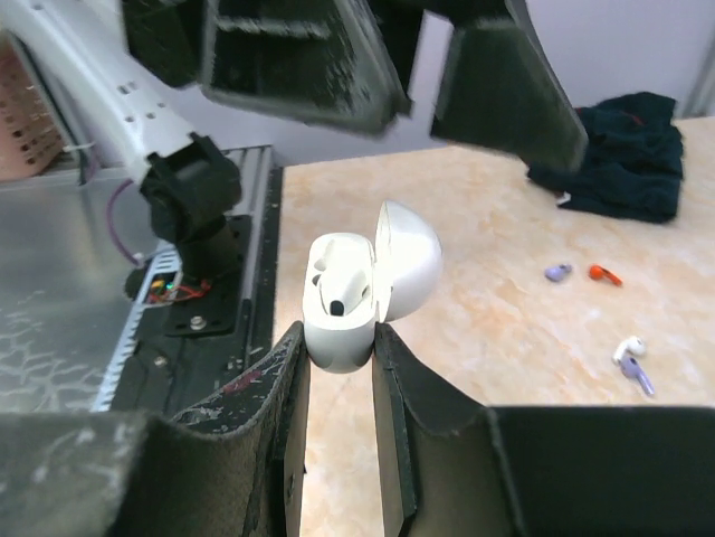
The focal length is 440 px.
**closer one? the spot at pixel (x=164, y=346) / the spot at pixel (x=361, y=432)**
The spot at pixel (x=361, y=432), I think.

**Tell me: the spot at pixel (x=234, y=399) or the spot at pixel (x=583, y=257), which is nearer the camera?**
The spot at pixel (x=234, y=399) is closer to the camera.

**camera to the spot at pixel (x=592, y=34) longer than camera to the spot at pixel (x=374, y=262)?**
Yes.

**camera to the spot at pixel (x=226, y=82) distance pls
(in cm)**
Roughly 14.4 centimeters from the viewpoint.

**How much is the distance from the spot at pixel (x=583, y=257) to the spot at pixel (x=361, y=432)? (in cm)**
They're about 31.0 centimeters apart.

